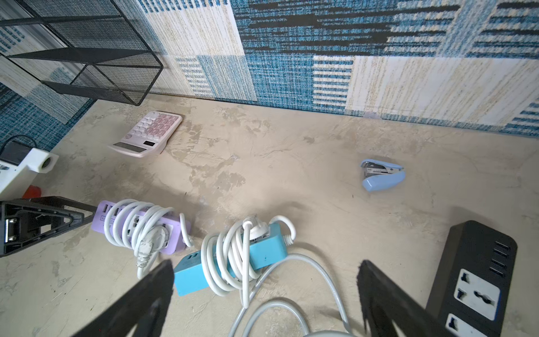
**If the light blue stapler is handed over to where the black power strip sits, which way does it travel in the image, left or right?**
right

**Looking from the camera, where would a wedge on the black power strip stop it from drifting sideways into the light blue stapler, left or right?**
left

